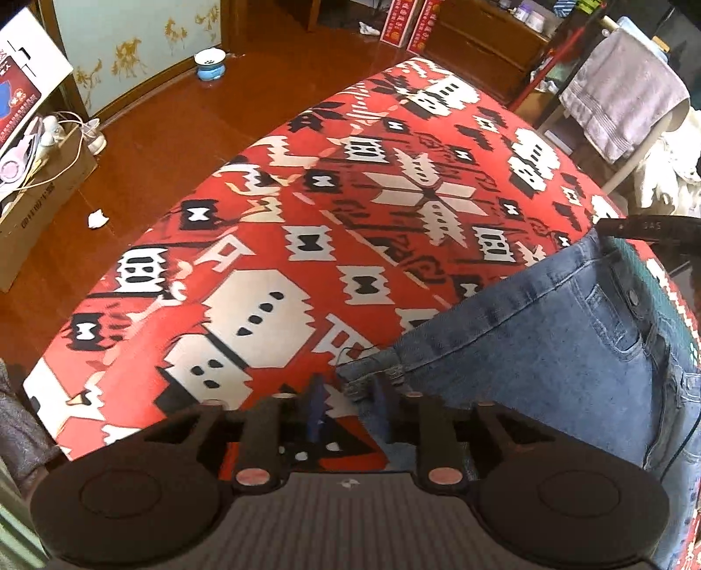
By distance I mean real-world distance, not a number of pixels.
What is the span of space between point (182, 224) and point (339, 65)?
1396mm

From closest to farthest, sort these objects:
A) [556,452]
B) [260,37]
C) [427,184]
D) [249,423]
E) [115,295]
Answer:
[556,452] → [249,423] → [115,295] → [427,184] → [260,37]

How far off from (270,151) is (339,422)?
0.199 m

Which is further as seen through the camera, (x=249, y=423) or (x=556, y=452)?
(x=249, y=423)

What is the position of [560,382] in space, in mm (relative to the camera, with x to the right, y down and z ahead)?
(151, 54, 196)

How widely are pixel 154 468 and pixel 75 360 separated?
0.156 metres

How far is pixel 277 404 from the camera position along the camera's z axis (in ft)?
0.313

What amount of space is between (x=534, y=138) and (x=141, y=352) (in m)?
0.465

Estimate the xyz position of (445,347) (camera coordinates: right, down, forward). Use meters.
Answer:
(0.057, 0.024, 0.191)

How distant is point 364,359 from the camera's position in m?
0.181

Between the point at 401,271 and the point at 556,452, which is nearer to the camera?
the point at 556,452

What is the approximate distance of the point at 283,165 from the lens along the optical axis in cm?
22.5

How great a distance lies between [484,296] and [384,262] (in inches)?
2.84

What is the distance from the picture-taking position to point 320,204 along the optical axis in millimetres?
220

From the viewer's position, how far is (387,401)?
110mm

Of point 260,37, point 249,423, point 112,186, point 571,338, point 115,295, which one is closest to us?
point 249,423

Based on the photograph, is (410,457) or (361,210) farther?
(361,210)

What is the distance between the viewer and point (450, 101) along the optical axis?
1.031 ft

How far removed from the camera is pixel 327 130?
249mm

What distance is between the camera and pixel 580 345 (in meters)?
0.212

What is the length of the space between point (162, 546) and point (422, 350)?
16.8cm

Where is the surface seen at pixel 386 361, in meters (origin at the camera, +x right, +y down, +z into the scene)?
(0.020, 0.030, 0.182)

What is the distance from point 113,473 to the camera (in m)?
0.050
